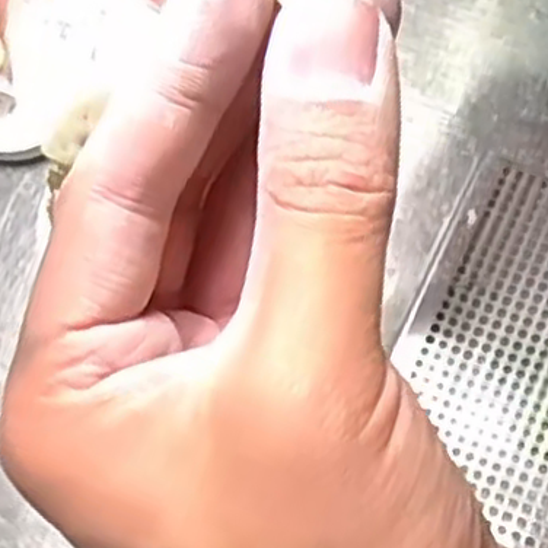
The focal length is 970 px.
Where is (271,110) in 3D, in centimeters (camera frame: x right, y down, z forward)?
(0.0, -2.5, 14.9)

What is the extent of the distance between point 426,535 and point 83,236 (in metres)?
0.069

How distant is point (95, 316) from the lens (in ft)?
0.503

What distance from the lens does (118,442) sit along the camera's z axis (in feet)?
0.482

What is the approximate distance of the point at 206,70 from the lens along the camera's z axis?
0.148 m

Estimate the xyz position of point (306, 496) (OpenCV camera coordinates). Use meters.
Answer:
(0.004, 0.031, 0.130)

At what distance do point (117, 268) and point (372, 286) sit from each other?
0.136 feet

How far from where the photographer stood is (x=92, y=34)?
28.1 centimetres

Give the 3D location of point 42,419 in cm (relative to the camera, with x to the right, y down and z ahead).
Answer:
(-3.7, 2.3, 15.1)

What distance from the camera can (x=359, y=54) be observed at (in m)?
0.146

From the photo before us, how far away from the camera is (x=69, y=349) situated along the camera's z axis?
153mm

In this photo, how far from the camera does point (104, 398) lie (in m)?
0.150

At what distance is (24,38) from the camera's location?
0.281 m

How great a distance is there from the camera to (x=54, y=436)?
151 millimetres
